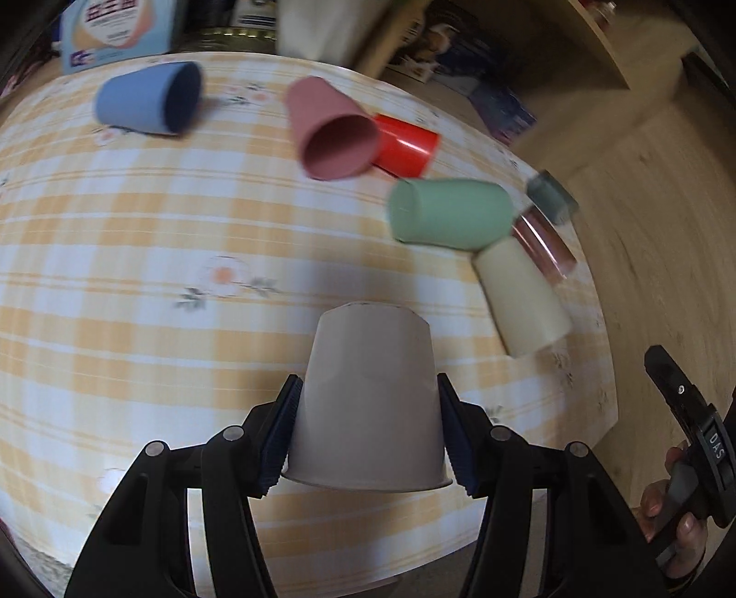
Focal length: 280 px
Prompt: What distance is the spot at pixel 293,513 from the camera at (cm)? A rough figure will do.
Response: 14 centimeters.

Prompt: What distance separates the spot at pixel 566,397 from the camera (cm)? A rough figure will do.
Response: 30 centimeters.

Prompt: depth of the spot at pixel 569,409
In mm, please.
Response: 297 millimeters.

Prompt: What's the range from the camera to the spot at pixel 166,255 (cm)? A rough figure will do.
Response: 16 centimeters.

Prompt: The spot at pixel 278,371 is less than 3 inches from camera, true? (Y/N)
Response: N.

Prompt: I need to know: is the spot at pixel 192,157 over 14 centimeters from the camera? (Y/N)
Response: Y.

